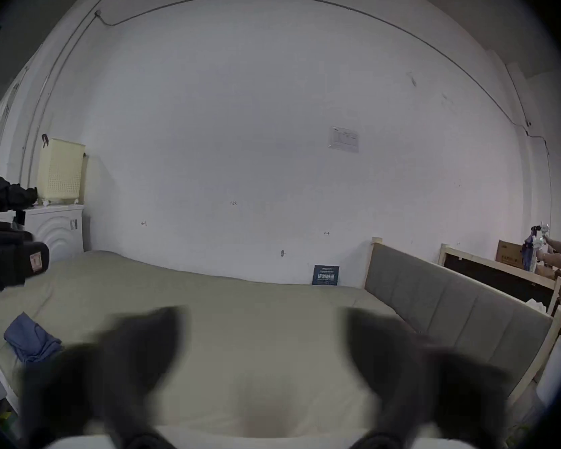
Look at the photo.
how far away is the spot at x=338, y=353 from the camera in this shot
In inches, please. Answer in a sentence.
The range from the camera to the spot at x=338, y=353 is 21.2 inches.
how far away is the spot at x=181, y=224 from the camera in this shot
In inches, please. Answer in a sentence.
The range from the camera to the spot at x=181, y=224 is 44.2 inches.
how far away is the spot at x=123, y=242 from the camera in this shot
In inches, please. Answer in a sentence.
The range from the camera to the spot at x=123, y=242 is 43.1 inches.
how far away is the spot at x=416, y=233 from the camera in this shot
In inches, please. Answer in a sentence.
The range from the camera to the spot at x=416, y=233 is 49.7 inches.
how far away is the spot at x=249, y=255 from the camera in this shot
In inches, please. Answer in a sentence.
The range from the camera to the spot at x=249, y=255 is 46.2 inches.
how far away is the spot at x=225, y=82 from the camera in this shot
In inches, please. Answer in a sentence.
The range from the camera to the spot at x=225, y=82 is 41.2 inches.
